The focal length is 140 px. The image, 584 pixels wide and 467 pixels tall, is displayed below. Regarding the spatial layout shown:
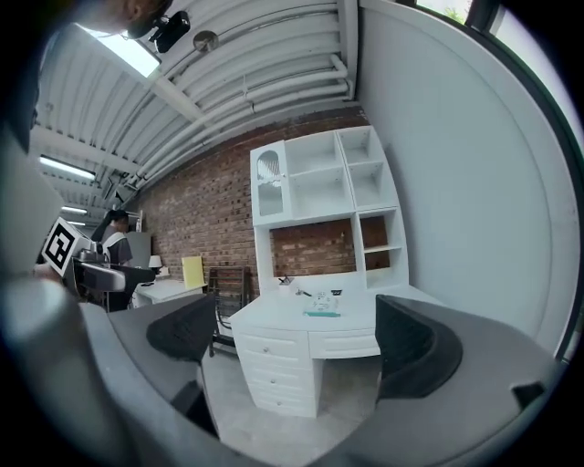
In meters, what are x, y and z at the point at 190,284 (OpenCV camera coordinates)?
(-1.104, 0.578, 1.248)

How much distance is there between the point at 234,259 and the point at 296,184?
96.0 cm

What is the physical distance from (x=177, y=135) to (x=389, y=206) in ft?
7.697

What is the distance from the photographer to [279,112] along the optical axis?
4.139ft

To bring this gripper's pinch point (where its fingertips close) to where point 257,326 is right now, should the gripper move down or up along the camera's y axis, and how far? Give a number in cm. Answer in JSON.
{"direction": "down", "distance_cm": 39.0}

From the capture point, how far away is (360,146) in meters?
1.042

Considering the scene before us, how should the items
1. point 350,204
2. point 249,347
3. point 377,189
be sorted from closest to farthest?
point 249,347
point 350,204
point 377,189

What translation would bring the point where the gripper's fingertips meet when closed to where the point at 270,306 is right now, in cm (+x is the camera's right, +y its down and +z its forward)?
(-11.6, 38.7, 62.9)

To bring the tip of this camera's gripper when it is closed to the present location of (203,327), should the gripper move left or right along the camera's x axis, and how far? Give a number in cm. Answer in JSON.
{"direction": "left", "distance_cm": 4.3}

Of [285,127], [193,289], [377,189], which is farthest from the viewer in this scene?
[285,127]

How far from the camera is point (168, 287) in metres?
1.173

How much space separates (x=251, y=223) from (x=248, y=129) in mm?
1226

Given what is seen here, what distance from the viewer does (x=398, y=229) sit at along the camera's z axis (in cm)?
77.0

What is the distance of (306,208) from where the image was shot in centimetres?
115.4

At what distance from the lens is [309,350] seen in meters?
0.486

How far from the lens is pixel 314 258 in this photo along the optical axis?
117.7 centimetres

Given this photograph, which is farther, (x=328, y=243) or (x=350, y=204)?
(x=328, y=243)

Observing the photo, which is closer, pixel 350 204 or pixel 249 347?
pixel 249 347

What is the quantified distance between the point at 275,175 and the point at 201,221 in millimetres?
1172

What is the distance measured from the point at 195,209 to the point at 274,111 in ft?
4.989

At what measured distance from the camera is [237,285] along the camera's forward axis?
1321 mm

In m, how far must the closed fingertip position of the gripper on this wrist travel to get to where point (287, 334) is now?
0.568

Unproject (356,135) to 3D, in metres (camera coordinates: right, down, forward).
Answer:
(0.517, -0.768, 0.918)

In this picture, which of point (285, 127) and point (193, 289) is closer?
point (193, 289)

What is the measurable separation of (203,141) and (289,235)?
1724mm

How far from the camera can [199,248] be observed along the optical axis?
1.499 metres

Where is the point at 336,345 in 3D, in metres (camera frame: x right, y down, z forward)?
(0.184, 0.475, 0.462)
